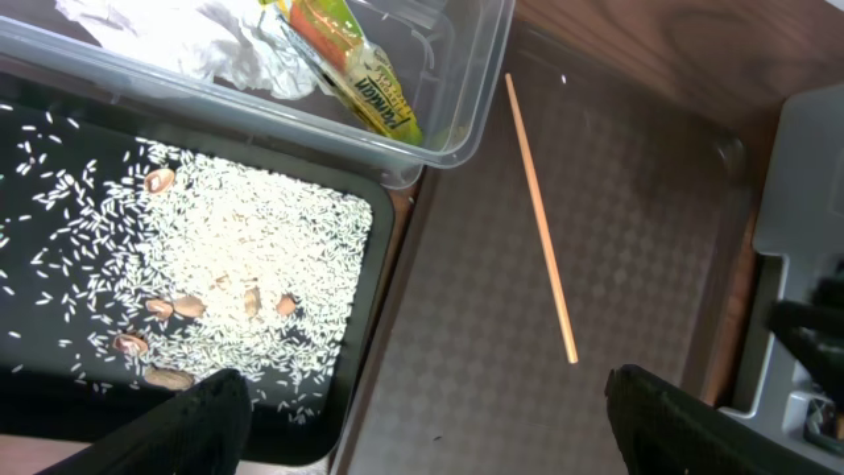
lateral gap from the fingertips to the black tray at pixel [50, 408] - 8.9 in to the left
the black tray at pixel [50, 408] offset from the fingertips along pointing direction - 4.5 in
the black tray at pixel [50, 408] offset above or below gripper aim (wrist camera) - 5.3 in down
